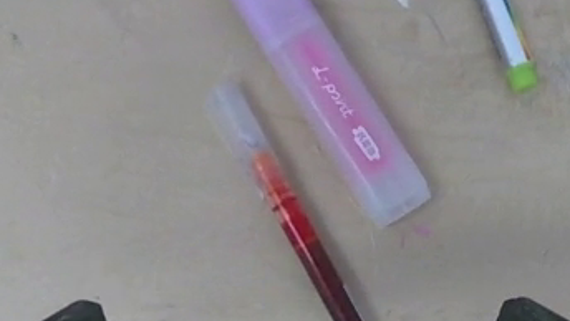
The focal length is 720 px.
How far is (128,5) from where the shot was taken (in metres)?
0.276

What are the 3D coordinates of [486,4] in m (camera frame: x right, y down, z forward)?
(0.072, -0.055, 0.257)

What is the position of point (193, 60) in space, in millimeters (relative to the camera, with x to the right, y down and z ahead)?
(-34, -37, 270)

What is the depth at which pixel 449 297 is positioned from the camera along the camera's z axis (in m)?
0.245

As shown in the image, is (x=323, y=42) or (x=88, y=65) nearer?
(x=323, y=42)

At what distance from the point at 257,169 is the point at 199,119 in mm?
29

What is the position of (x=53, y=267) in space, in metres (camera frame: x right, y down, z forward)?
(-0.083, 0.038, 0.259)

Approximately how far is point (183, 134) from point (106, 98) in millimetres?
32

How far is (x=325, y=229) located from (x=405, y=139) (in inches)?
1.69

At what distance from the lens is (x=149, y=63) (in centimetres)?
27.1

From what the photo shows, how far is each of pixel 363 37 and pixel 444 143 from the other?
0.049 metres

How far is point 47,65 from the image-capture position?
0.274 m

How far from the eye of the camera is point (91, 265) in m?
0.258

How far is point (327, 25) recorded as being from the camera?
0.269 metres

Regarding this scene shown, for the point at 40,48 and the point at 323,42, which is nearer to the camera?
the point at 323,42

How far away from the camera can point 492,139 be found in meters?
0.255

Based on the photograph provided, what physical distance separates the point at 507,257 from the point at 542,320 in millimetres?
123

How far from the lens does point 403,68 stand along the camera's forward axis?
263mm

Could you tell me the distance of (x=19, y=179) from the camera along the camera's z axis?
26.6 centimetres

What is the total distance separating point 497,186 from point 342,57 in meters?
0.071

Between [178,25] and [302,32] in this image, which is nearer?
[302,32]
